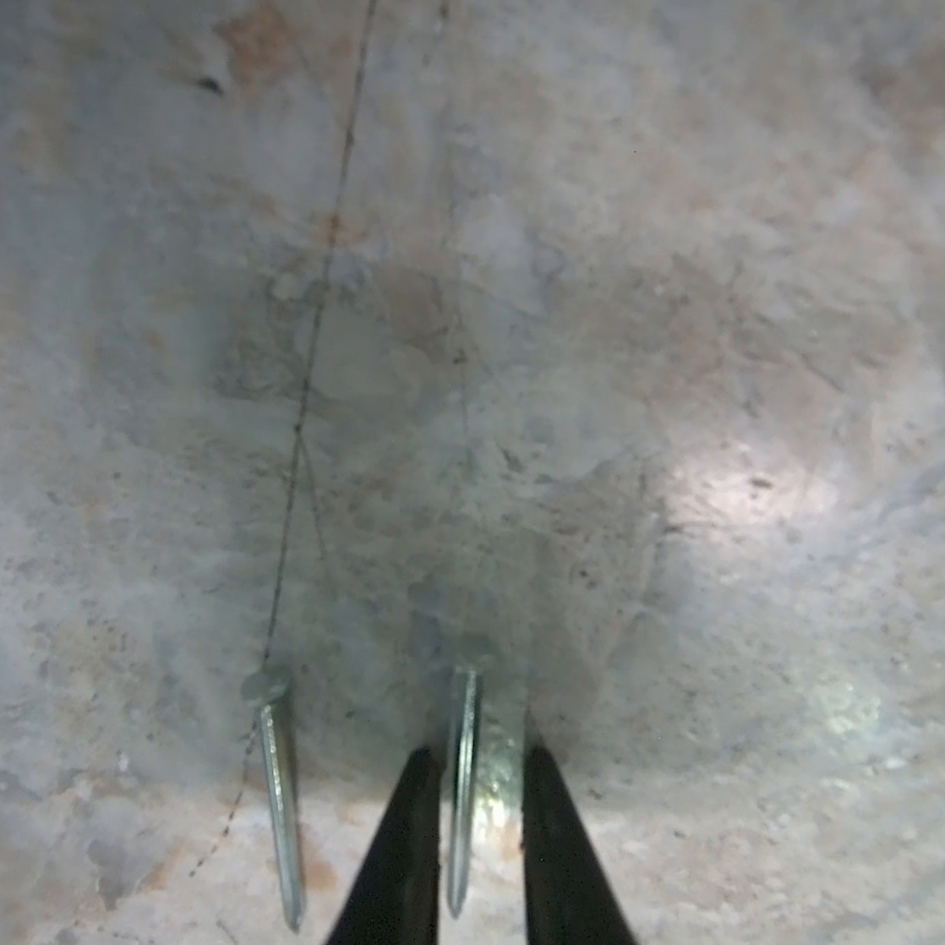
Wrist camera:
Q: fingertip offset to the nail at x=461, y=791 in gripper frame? The fingertips need to go 3 mm left, 4 mm down and 1 mm back.
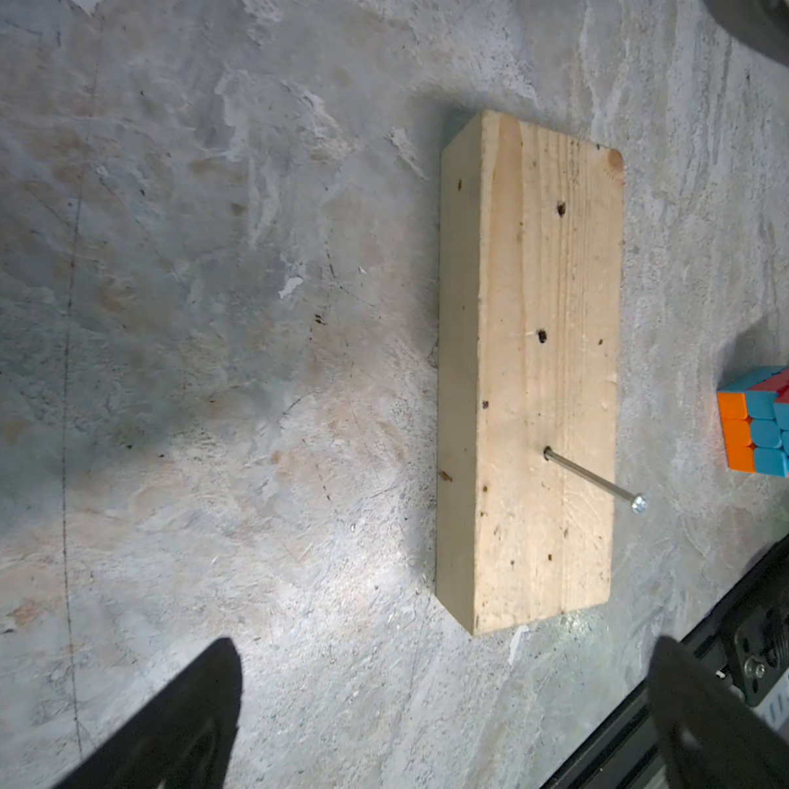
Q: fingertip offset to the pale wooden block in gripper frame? The fingertips need to go 38 mm right, 14 mm up and 113 mm forward.
